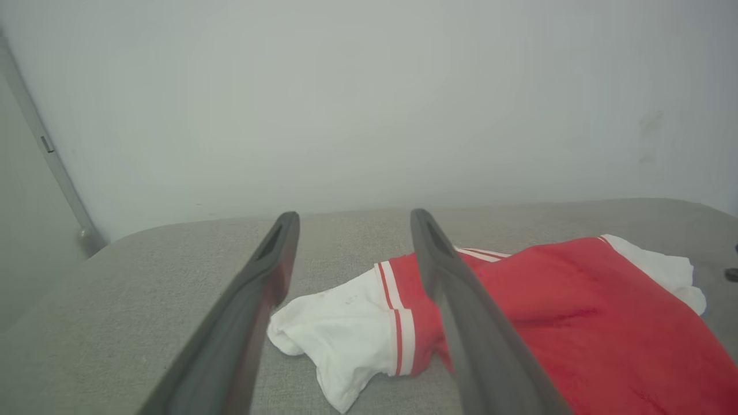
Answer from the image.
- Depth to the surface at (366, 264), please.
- 339 millimetres
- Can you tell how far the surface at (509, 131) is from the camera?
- 631 millimetres
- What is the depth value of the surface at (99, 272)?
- 348 millimetres
